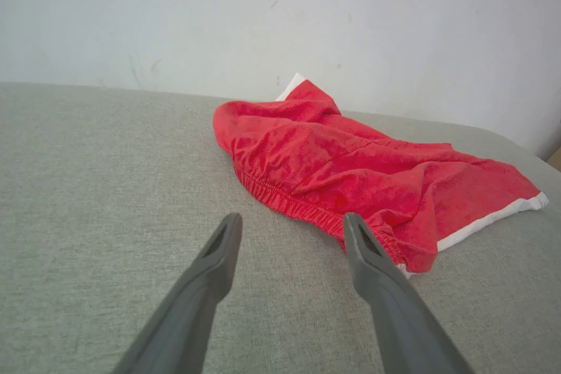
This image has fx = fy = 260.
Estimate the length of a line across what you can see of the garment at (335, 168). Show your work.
Actual size ≈ 26.5 cm
Edges: (214, 117), (479, 229)
Apparent size = √((479 - 214)² + (229 - 117)²) = 288 px
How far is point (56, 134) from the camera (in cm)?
22.9
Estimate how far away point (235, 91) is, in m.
0.536
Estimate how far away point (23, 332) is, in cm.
11.7
